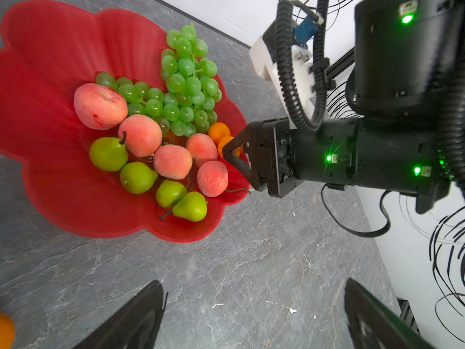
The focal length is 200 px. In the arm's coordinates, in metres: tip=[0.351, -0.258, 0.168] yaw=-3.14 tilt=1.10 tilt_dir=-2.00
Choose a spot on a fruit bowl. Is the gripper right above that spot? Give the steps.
Fruit bowl: pixel (53, 54)
Where the gripper would land: (158, 286)
Error right in the picture ≈ -0.142 m
Error up in the picture ≈ 0.179 m
Picture right, in the arm's axes = (cos(yaw), sin(yaw)) = (cos(-3.14), sin(-3.14)) = (-1.000, -0.002)
Picture up, in the arm's axes = (-sin(yaw), cos(yaw)) = (0.002, -1.000)
Move = error right * picture right + error up * picture up = -0.142 * (-1.000, -0.002) + 0.179 * (0.002, -1.000) = (0.142, -0.179) m
Goal = tip + move = (0.351, -0.258) + (0.142, -0.179) = (0.493, -0.437) m
Length of the move = sqrt(0.142^2 + (-0.179)^2) = 0.228 m
Lined up (within 0.02 m)? 0.228 >= 0.02, so no
